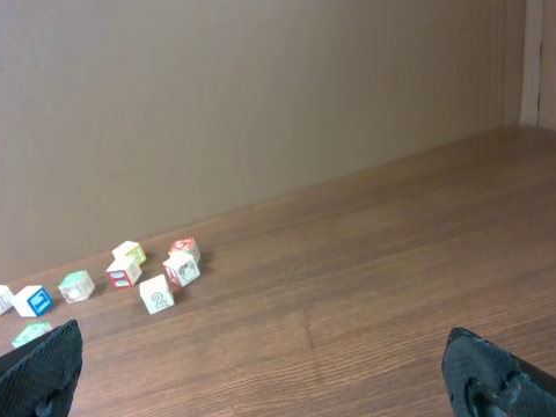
The spot at (350, 133) is farther from the camera than the spot at (217, 250) by 9.8 centimeters.
The straight-line distance between the spot at (162, 89) and the spot at (217, 250) is 24.5 centimeters.
The spot at (173, 299) has a depth from the camera of 44.2 centimeters.
Of the spot at (162, 89) and the spot at (524, 65), the one sitting further away is the spot at (524, 65).
In this image, the depth of the spot at (280, 228) is roughly 53.7 centimeters.
Measured from the camera, the spot at (118, 148) is 55.8 centimeters away.
